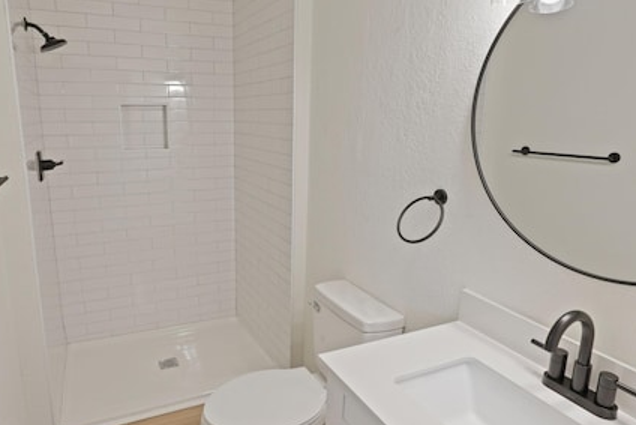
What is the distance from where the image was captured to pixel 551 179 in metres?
1.08

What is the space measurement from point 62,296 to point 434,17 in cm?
250

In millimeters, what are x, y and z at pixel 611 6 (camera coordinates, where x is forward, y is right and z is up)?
(939, 593, 422)

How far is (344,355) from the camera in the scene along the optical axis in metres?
1.09

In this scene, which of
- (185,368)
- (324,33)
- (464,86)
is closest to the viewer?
(464,86)

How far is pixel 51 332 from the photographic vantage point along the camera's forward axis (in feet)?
6.36

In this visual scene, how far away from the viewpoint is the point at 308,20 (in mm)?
1910

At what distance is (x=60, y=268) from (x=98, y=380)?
0.71 meters

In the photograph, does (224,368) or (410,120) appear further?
(224,368)

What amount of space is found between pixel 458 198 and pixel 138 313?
89.8 inches

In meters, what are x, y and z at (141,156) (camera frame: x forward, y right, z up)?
(2.58, -1.13, 0.35)

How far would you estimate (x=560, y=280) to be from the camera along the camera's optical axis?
3.46ft

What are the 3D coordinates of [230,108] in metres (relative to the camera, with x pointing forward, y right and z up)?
(2.78, -0.60, 0.69)

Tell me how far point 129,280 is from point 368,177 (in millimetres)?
1847

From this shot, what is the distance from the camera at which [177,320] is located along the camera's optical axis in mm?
2875

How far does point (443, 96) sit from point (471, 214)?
0.36 meters

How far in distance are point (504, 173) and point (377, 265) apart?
2.06 ft

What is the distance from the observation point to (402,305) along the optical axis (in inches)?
60.3

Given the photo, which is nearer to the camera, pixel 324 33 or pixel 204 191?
pixel 324 33

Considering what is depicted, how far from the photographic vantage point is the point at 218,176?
283cm

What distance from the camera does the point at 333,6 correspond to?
1.76 meters

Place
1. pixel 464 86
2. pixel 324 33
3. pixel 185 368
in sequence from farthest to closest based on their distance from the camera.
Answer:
pixel 185 368 → pixel 324 33 → pixel 464 86

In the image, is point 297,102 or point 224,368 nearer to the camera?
point 297,102
